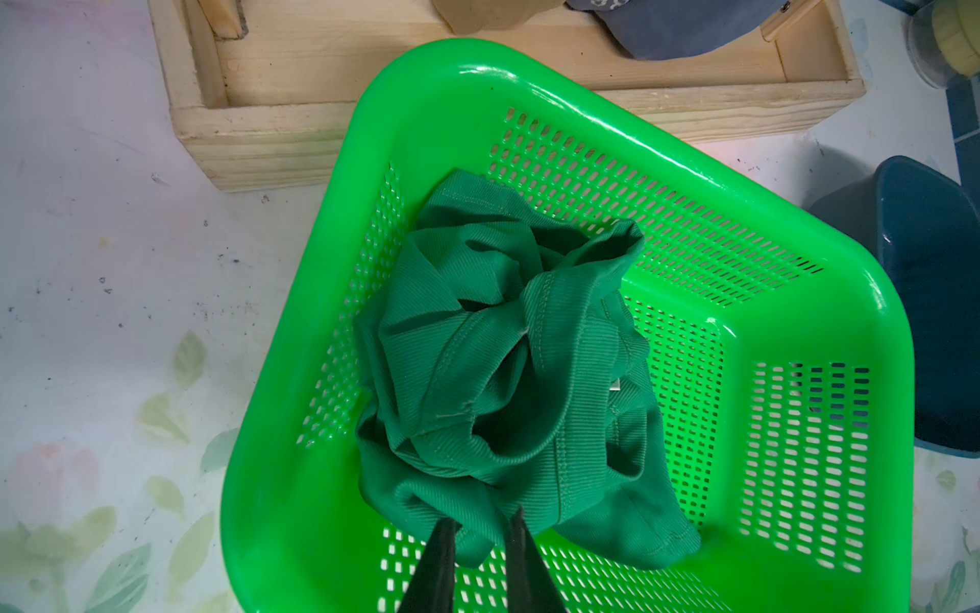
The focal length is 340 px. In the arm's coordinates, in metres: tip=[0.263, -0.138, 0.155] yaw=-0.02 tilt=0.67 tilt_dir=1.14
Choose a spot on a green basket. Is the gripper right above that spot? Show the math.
Green basket: pixel (763, 303)
Going straight down, the gripper lands at: (438, 470)
Error right in the picture: about 0.269 m
Error up in the picture: about 0.093 m
Picture right, in the arm's axes = (cos(yaw), sin(yaw)) = (cos(-0.02), sin(-0.02)) = (1.000, -0.020)
Picture up, in the arm's axes = (-sin(yaw), cos(yaw)) = (0.020, 1.000)
Move = error right * picture right + error up * picture up = 0.269 * (1.000, -0.020) + 0.093 * (0.020, 1.000) = (0.271, 0.088) m
New position = tip + move = (0.263, -0.138) + (0.271, 0.088) = (0.534, -0.050) m
Distance to move = sqrt(0.271^2 + 0.088^2) = 0.285 m
Lined up (within 0.02 m)? 0.285 >= 0.02, so no
